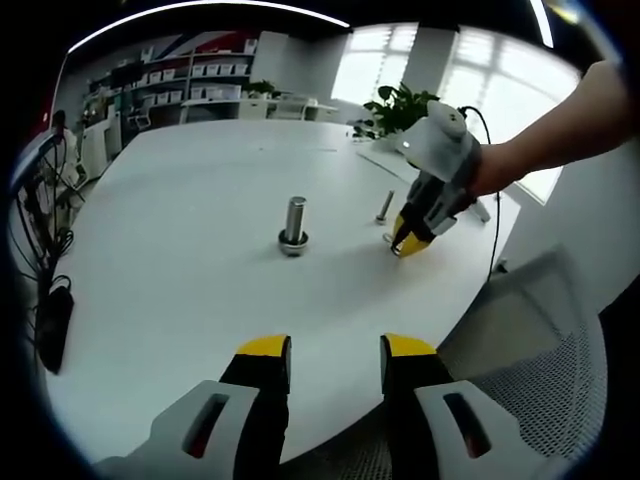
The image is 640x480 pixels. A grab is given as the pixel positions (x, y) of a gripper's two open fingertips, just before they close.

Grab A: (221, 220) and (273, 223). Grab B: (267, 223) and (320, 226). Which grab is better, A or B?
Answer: B

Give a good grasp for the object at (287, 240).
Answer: [[270, 222], [317, 226]]

